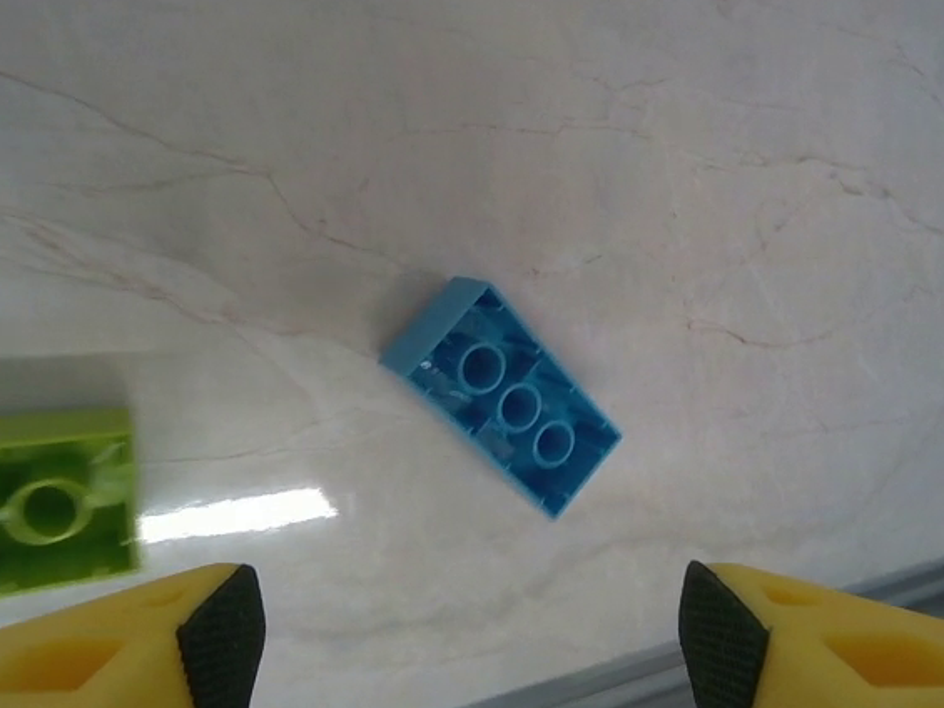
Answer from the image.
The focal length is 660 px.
[request] Hauling the light blue brick located at (503, 393) over to the lime green brick located at (34, 501), which side of the light blue brick located at (503, 393) is the trailing side, left or right? Format: JSON
[reply] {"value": "right"}
[request] Sliding a ruler held flat across the picture from its top edge downward, which of the light blue brick located at (503, 393) or the lime green brick located at (34, 501) does the ruler reach first? Format: JSON
[reply] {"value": "the light blue brick"}
[request] If this photo were flipped top-to-bottom, on which side of centre would the lime green brick located at (34, 501) be: right or left? Format: JSON
[reply] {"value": "left"}
